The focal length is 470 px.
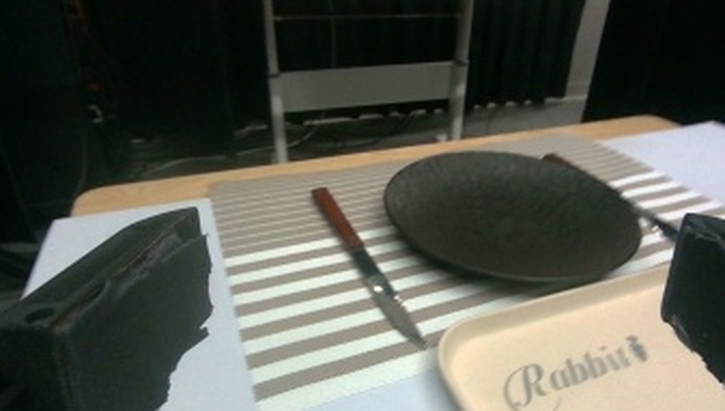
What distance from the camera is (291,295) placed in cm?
32.1

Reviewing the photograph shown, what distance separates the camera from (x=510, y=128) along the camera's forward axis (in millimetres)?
2377

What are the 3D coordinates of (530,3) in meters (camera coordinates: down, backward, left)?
(-1.030, -2.335, -0.856)

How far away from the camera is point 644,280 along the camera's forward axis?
314 mm

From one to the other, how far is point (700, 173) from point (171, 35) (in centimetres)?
162.2

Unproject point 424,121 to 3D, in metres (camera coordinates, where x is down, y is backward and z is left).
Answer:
(-0.427, -2.378, -0.321)

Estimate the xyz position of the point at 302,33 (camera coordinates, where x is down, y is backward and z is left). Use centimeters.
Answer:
(-68.8, -189.4, 23.8)

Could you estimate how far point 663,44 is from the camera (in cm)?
135.3

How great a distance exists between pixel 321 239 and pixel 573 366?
205mm

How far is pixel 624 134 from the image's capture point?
631mm

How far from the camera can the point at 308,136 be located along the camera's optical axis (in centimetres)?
216.0

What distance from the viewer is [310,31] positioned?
1.902 m

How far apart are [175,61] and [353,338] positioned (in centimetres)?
164.2

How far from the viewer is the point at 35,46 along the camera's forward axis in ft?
3.966

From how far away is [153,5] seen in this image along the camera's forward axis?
1608 millimetres

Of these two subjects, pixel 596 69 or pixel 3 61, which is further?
pixel 596 69

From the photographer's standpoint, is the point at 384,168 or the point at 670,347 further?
the point at 384,168

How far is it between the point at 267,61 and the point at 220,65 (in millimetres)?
163

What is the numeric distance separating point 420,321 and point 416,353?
0.027 meters

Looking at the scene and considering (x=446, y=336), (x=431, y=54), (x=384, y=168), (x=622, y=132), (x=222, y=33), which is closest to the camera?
(x=446, y=336)

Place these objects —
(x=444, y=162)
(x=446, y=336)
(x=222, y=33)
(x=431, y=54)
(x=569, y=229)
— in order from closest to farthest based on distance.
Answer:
1. (x=446, y=336)
2. (x=569, y=229)
3. (x=444, y=162)
4. (x=222, y=33)
5. (x=431, y=54)

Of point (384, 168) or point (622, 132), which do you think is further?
point (622, 132)

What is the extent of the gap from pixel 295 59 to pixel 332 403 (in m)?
1.847
